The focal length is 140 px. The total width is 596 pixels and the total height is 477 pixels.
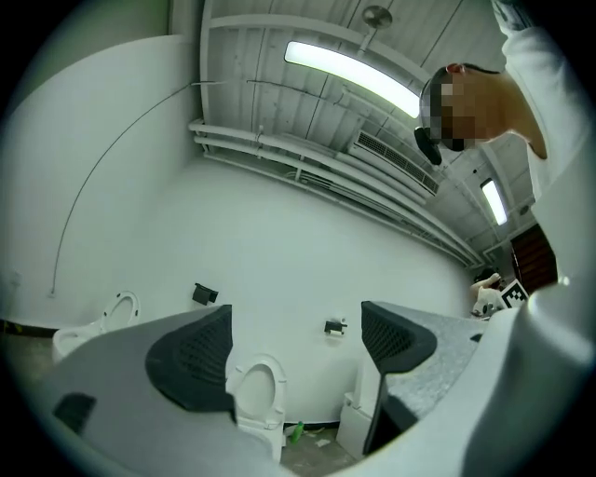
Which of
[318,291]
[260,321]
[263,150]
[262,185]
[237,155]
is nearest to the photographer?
[260,321]

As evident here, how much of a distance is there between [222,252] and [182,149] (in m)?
1.47

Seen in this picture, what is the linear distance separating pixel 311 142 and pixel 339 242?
1272 mm

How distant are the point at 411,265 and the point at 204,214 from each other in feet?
9.09

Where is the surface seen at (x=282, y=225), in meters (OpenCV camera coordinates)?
(-0.190, -0.117, 1.487)

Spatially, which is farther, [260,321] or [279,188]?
[279,188]

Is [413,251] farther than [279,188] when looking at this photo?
Yes

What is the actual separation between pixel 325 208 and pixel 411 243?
5.215ft

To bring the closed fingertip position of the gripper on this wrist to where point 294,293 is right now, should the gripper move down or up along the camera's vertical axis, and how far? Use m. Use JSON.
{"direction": "down", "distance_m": 0.458}

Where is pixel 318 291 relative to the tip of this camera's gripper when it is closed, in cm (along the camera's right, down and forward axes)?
(15.7, 45.9, 116.4)

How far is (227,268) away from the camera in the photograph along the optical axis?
1.15m

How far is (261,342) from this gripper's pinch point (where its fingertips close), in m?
1.21

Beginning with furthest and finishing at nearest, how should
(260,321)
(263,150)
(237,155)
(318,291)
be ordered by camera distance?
(237,155) → (263,150) → (318,291) → (260,321)

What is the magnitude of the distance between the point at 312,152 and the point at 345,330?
182.2 centimetres

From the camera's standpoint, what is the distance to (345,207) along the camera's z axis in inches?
74.25

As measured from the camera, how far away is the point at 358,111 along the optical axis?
115.2 cm

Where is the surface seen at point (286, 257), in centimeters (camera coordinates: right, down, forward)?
(-13.6, 20.0, 134.3)

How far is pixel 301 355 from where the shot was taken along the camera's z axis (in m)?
0.98

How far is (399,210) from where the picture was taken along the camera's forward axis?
167.2cm

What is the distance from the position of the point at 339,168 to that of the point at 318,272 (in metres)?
1.13

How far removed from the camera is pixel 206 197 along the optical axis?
1394 mm

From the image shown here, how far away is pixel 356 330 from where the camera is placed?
1.18 metres

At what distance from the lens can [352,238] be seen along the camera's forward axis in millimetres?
1663

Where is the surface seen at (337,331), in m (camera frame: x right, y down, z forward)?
(0.318, 0.810, 1.056)

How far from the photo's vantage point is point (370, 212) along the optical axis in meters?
1.86

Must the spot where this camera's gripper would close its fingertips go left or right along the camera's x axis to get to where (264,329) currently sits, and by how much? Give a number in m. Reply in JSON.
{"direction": "left", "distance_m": 0.306}

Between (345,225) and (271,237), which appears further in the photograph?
(345,225)
